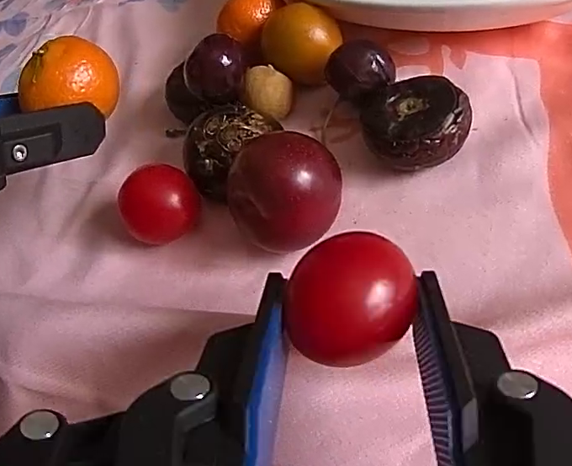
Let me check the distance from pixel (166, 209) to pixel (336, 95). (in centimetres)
9.1 cm
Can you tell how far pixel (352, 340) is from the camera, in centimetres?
10.9 cm
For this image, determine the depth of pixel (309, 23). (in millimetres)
208 mm
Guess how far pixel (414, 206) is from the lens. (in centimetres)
18.1 cm
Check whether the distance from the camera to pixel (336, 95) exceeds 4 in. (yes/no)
yes
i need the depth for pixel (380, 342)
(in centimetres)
11.1 cm
